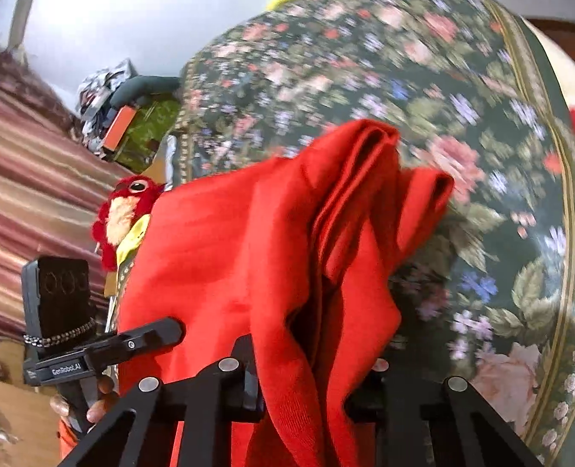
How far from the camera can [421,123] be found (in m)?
0.183

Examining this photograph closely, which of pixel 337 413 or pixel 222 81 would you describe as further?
pixel 222 81

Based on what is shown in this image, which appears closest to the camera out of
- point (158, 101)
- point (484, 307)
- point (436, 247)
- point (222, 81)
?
point (484, 307)

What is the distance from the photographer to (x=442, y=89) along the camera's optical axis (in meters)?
0.178

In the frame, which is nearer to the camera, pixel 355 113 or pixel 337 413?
pixel 337 413

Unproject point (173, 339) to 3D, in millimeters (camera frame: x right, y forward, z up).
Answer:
(-81, 161, -73)

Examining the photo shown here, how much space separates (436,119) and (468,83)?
6.1cm

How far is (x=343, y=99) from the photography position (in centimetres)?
22.8

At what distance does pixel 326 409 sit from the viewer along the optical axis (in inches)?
2.60

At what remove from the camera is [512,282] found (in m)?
0.119

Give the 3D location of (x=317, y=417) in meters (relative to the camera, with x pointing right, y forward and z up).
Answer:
(0.009, 0.063, -0.054)

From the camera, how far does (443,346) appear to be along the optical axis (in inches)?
5.02

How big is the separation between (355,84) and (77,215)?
190.3 centimetres

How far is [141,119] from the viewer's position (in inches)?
52.02

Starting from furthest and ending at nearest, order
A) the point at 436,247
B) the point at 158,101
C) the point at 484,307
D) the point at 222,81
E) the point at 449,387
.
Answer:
the point at 158,101 > the point at 222,81 > the point at 436,247 > the point at 484,307 > the point at 449,387

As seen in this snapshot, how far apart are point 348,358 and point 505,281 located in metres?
0.130

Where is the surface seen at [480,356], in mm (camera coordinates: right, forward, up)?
(115, 112, -72)

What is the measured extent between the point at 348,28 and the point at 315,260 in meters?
0.391

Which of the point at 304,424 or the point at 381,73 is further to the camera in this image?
the point at 381,73

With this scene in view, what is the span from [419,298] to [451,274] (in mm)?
27

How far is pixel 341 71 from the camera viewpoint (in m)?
0.247

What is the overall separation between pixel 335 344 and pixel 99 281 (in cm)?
195.0

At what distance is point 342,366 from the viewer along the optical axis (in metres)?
0.072
